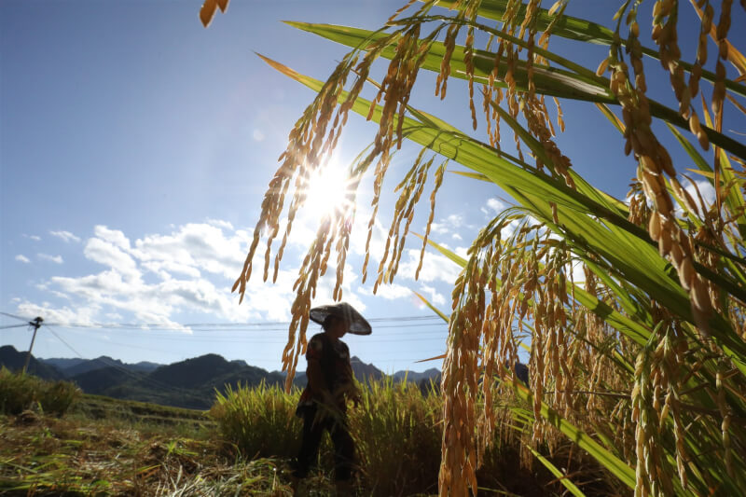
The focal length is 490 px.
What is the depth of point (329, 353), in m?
4.148
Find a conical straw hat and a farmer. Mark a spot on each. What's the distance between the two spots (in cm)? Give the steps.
Conical straw hat: at (343, 315), depth: about 427.1 cm
Farmer: at (330, 392), depth: about 408.1 cm
Offset across the image: about 62.0 cm
Depth offset = 427.1 - 408.1 = 19.0 cm
Total distance = sqrt(offset across the image^2 + depth offset^2) = sqrt(62.0^2 + 19.0^2) = 64.8 cm
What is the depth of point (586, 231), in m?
1.422
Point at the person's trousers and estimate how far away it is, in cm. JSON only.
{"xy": [315, 441], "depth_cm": 382.9}
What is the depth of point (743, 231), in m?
1.593
